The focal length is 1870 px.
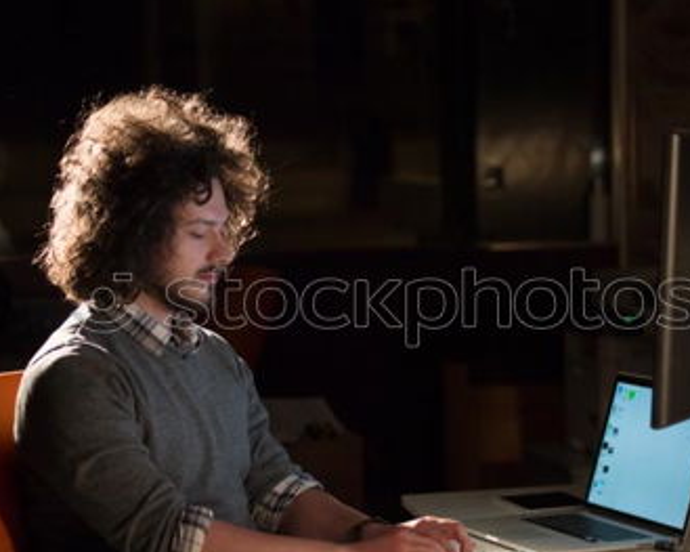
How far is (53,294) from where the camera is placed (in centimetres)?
539

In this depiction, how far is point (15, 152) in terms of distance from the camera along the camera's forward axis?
6102 mm

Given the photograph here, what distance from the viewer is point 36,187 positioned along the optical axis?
611 cm

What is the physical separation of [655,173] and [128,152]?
8.66ft

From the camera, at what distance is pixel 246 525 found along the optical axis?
9.60 ft

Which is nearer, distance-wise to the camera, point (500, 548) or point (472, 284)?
point (500, 548)

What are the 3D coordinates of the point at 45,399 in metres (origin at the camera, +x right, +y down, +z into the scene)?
(-0.42, 0.17, 2.65)

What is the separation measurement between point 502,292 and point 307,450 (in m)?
1.62

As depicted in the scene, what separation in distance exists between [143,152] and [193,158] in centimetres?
8

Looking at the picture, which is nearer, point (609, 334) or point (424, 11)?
point (609, 334)

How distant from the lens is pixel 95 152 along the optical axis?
2842 millimetres

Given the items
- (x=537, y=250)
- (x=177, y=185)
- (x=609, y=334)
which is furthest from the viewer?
(x=537, y=250)

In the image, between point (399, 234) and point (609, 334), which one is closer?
point (609, 334)

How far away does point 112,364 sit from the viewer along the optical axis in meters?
2.69

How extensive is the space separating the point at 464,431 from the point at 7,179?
1707 millimetres

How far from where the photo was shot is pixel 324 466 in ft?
14.1

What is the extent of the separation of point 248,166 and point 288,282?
2.67 metres

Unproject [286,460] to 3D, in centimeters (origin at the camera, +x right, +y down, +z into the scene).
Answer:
(-10, 30, 304)

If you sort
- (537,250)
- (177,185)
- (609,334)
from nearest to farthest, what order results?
(177,185)
(609,334)
(537,250)

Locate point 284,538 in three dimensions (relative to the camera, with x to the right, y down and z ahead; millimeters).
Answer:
(-86, 371, 2645)

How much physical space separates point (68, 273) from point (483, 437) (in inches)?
118

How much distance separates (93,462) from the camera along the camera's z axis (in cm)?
260

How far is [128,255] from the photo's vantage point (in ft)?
9.10
